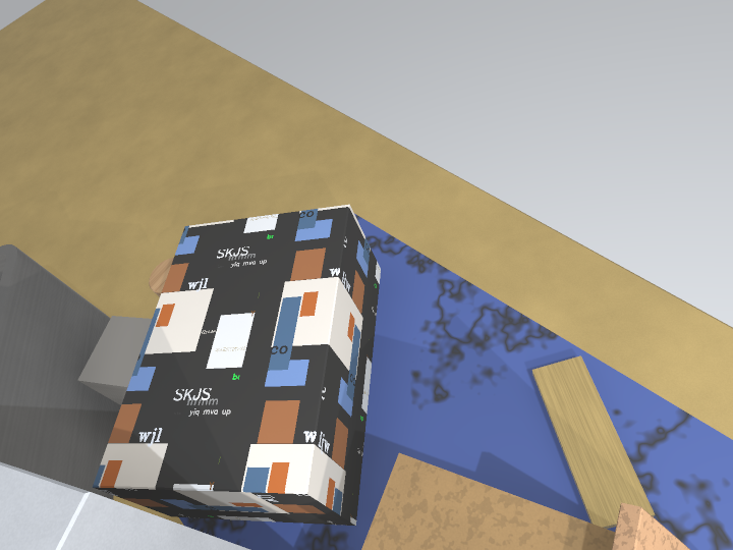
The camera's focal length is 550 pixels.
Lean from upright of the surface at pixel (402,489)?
90 deg
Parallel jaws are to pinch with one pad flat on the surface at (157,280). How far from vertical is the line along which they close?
0 deg
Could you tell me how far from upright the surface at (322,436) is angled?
0 deg
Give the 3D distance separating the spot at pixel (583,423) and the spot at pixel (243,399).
19 centimetres
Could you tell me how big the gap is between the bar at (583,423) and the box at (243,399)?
10 centimetres
